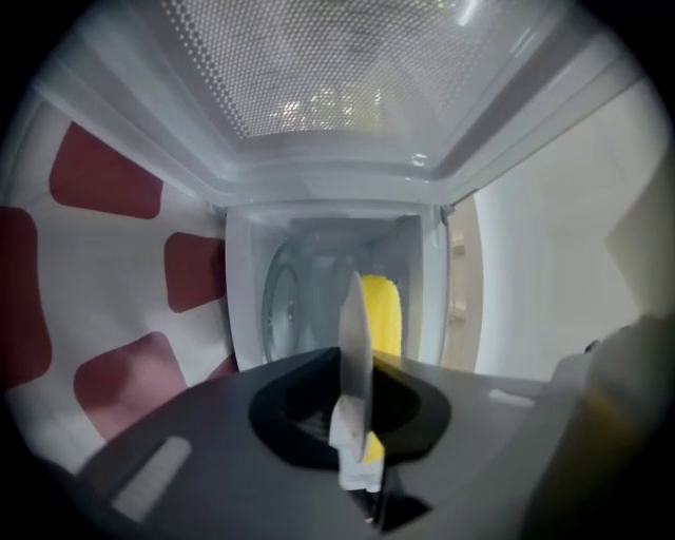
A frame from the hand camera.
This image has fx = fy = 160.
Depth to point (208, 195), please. 4.0 inches.
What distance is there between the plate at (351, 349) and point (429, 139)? 5.5 inches.
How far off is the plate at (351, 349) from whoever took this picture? 3.7 inches.
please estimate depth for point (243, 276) 5.5 inches.
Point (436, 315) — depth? 6.1 inches.
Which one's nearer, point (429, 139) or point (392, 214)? Point (429, 139).
